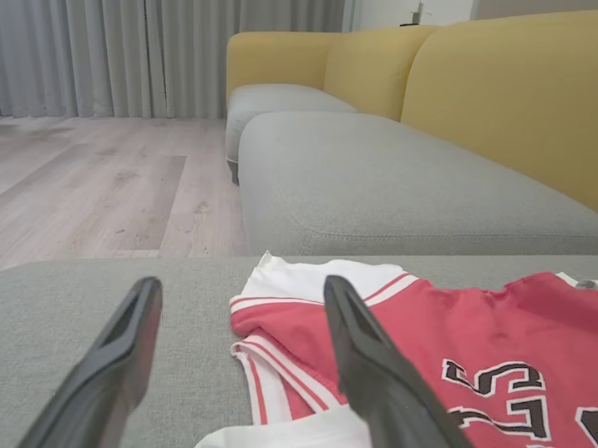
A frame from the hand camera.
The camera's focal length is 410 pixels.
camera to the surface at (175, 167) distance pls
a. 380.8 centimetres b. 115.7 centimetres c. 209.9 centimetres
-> c
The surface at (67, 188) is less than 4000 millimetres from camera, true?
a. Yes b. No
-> a
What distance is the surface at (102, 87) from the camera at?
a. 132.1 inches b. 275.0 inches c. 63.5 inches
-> a
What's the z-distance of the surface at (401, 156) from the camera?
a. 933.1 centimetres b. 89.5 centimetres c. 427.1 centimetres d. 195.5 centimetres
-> b
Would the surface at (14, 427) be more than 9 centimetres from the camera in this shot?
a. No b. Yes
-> b
